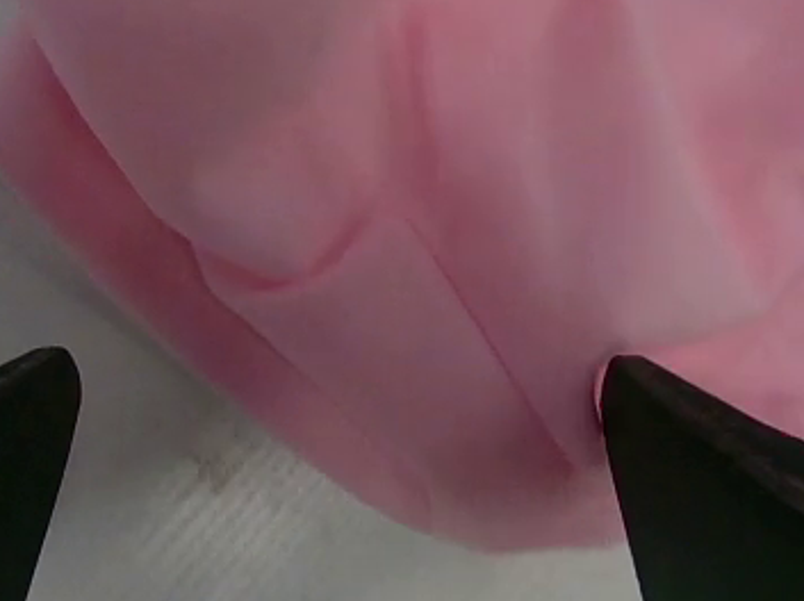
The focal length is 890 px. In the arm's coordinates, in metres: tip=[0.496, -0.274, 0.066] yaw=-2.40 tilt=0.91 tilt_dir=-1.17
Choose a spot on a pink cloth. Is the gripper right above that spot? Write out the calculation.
Pink cloth: at (468, 51)
Where the gripper would land: (310, 358)
Error right in the image ~ 0.028 m
Error up in the image ~ 0.056 m
Image right, in the arm's axes = (cos(yaw), sin(yaw)) = (cos(-2.40), sin(-2.40)) = (-0.737, -0.675)
Image up, in the arm's axes = (-sin(yaw), cos(yaw)) = (0.675, -0.737)
Move = error right * image right + error up * image up = 0.028 * (-0.737, -0.675) + 0.056 * (0.675, -0.737) = (0.017, -0.060) m
Target = tip + move = (0.496, -0.274) + (0.017, -0.060) = (0.513, -0.334) m
Distance to move = sqrt(0.017**2 + (-0.060)**2) = 0.062 m
Lined up (within 0.02 m)? 0.062 >= 0.02, so no
